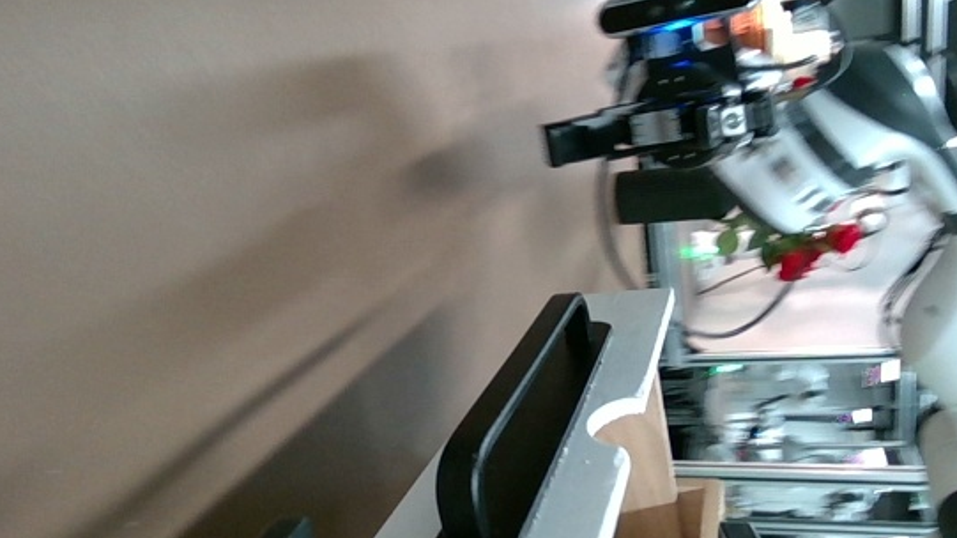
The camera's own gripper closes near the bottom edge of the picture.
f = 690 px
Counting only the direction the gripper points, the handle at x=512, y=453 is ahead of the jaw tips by 5.4 cm.
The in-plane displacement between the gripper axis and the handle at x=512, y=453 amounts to 0.5 cm left and 0.1 cm up.
